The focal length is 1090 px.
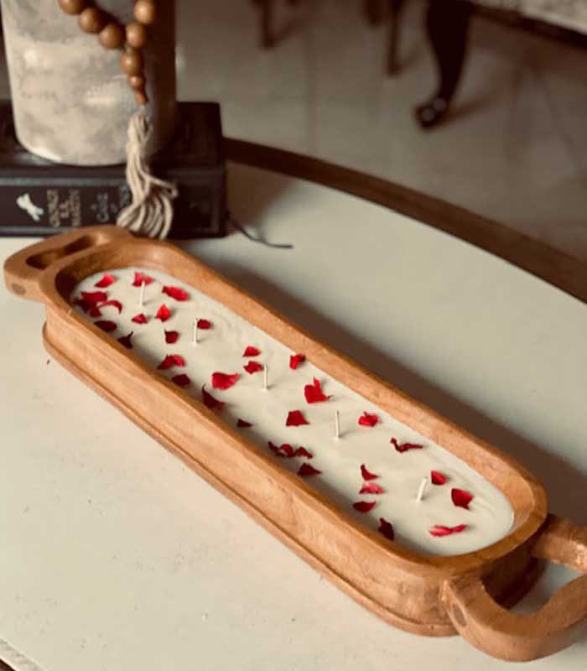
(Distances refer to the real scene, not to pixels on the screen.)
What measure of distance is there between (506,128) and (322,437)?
1.57 metres

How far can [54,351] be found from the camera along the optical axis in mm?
842

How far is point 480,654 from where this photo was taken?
0.63 m

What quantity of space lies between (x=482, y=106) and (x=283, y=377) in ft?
5.21

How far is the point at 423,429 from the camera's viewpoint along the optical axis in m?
0.74

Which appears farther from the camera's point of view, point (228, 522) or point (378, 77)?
point (378, 77)

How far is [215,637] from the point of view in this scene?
0.64 m

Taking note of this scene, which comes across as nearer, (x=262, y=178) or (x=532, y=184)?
(x=262, y=178)

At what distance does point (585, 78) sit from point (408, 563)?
195 centimetres

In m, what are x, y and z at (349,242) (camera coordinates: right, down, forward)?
(0.05, -0.09, 1.02)

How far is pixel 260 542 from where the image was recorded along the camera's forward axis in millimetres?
705

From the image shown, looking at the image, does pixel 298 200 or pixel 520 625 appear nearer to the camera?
pixel 520 625

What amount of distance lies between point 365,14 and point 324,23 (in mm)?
99

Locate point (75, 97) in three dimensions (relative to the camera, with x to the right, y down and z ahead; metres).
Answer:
(-0.19, -0.20, 0.94)

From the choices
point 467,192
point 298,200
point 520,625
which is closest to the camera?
point 520,625

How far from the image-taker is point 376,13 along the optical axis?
2.54 m

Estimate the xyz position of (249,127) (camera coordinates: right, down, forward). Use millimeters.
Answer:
(-86, -404, 2113)

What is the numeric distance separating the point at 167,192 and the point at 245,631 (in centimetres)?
45

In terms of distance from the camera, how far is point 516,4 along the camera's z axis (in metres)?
1.92

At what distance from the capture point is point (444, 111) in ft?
7.11

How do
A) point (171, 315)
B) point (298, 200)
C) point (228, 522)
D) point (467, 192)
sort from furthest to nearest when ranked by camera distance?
point (467, 192) → point (298, 200) → point (171, 315) → point (228, 522)

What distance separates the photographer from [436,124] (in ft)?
7.09

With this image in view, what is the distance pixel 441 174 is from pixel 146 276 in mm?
1194
